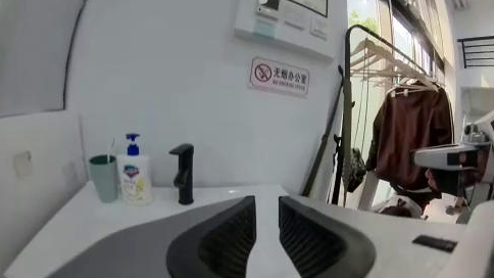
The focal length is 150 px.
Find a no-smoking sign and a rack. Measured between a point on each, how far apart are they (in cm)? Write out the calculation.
No-smoking sign: pixel (279, 76), depth ≈ 57.9 cm
Rack: pixel (347, 84), depth ≈ 59.0 cm
Gap in the image plane ≈ 29.0 cm
Depth gap = 59.0 - 57.9 = 1.1 cm
Total distance = √(gap in the image plane² + depth gap²) = √(29.0² + 1.1²) = 29.0 cm
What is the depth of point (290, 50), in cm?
57.8
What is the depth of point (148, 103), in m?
0.426
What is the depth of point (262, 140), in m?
0.580
